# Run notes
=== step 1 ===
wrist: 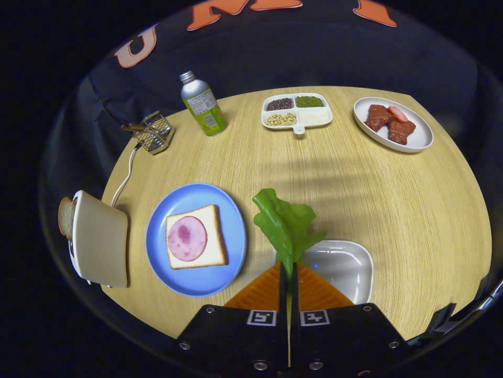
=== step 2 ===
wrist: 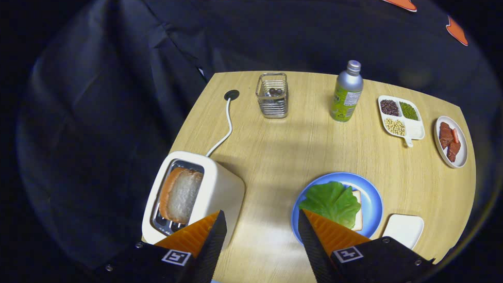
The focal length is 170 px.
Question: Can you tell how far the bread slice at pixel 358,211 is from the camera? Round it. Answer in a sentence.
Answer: It's 0.27 meters away.

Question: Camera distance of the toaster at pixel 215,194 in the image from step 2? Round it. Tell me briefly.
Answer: Around 0.25 meters.

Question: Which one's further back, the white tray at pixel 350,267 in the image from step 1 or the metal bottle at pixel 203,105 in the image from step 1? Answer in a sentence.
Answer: It would be the metal bottle.

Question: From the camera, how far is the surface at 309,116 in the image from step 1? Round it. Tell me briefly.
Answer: Maybe 0.33 meters.

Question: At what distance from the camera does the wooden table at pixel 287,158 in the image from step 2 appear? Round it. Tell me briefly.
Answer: Depth: 0.41 meters.

